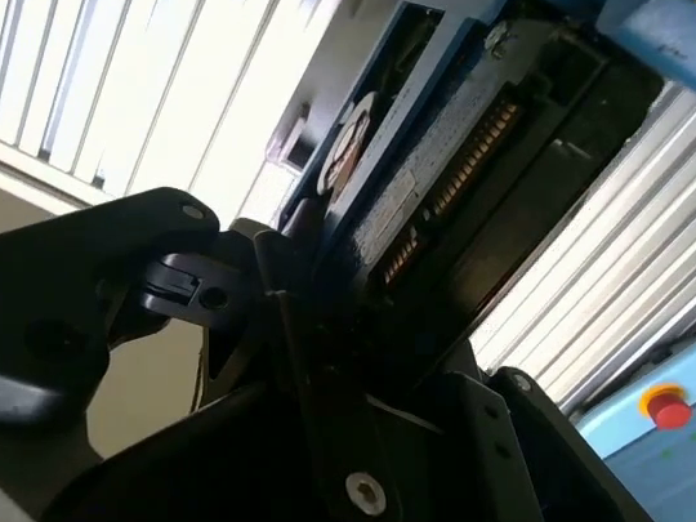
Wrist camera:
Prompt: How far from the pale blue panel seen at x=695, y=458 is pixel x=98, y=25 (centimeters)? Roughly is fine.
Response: 60 cm

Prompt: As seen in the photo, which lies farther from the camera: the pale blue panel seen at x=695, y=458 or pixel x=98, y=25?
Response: the pale blue panel seen at x=695, y=458

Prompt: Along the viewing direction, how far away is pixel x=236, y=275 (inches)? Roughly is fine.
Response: 4 in

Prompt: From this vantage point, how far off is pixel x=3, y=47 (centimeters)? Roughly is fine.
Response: 32 cm

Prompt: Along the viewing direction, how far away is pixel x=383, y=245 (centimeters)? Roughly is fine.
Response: 10 cm

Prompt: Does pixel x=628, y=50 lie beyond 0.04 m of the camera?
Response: yep

